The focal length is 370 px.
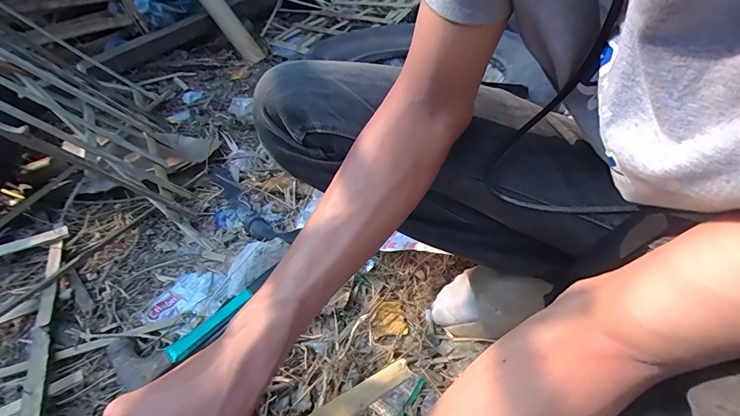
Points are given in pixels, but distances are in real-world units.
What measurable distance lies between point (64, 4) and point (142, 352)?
1.129 metres

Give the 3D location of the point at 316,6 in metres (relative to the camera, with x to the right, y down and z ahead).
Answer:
(-0.235, -0.886, 1.622)

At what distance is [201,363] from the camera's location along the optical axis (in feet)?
0.849

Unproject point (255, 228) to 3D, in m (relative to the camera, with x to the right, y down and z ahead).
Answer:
(-0.196, 0.035, 0.631)

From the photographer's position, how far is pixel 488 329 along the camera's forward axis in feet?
1.507

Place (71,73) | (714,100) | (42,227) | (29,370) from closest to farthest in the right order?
(714,100), (29,370), (42,227), (71,73)

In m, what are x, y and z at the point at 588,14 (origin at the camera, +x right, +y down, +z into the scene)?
(0.145, -0.129, 0.244)

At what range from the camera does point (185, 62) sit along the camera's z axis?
3.967 feet

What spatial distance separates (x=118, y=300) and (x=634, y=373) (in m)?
0.607

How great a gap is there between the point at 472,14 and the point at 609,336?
22.5 cm

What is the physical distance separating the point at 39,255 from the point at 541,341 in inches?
29.17

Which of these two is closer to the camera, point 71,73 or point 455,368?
point 455,368

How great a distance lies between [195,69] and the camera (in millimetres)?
1203

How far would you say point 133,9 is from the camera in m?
1.153

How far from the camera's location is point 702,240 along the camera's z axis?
18.9 cm

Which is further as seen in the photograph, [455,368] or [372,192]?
[455,368]

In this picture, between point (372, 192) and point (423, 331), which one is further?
point (423, 331)

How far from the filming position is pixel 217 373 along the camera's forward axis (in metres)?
0.249

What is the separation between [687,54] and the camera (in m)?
0.166

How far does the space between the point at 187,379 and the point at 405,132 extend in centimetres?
23.6

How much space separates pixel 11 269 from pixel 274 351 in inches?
23.64

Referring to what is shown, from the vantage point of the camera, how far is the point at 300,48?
54.51 inches

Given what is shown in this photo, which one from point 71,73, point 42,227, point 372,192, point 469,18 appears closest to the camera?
point 469,18
